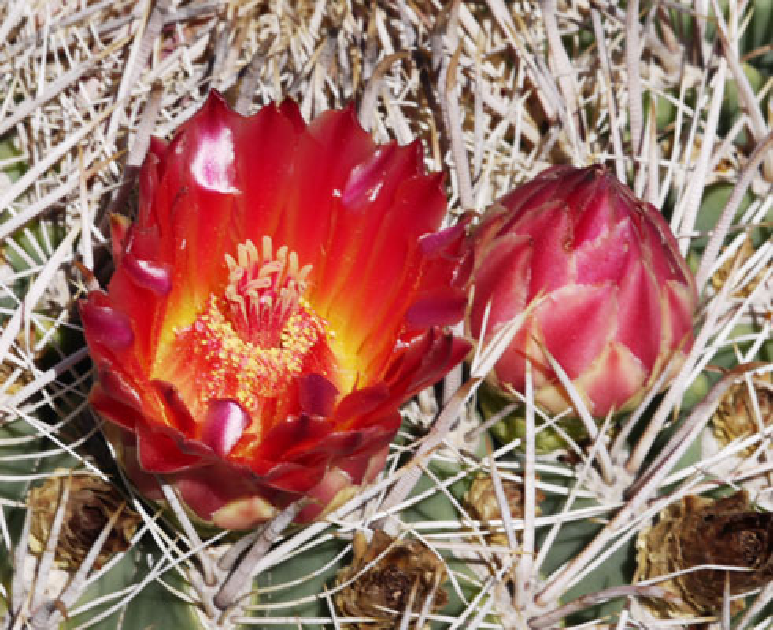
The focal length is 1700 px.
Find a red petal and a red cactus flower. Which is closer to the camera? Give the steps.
Red petal: at (106, 325), depth ~ 21.0 cm
Red cactus flower: at (273, 311), depth ~ 24.5 cm
Depths: 21.0 < 24.5
Closer: red petal
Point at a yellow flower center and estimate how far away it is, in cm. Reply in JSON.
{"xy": [257, 334], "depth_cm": 24.7}
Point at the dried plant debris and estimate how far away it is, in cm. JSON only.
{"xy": [79, 518], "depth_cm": 22.7}
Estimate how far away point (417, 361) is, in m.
0.215
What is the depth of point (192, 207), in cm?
23.5
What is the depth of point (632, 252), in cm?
22.9
